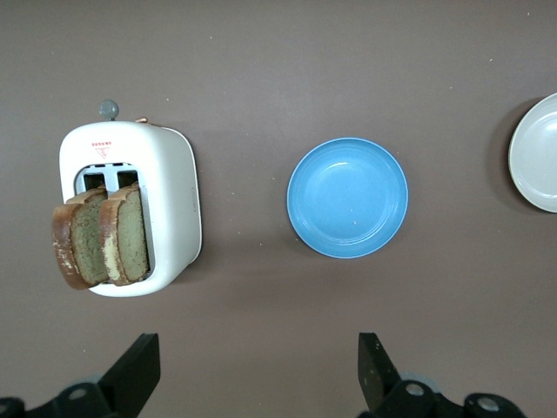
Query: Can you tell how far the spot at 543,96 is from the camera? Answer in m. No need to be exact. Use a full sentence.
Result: The spot at 543,96 sits 0.55 m from the camera.
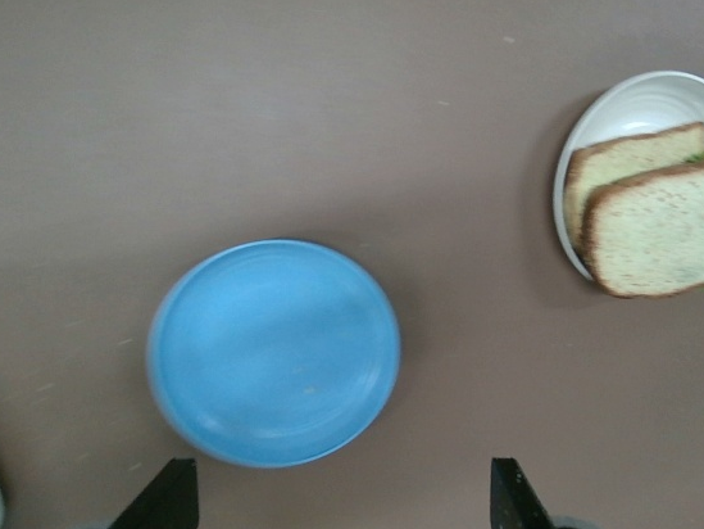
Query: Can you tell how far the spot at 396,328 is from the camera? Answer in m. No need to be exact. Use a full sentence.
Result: The spot at 396,328 sits 0.45 m from the camera.
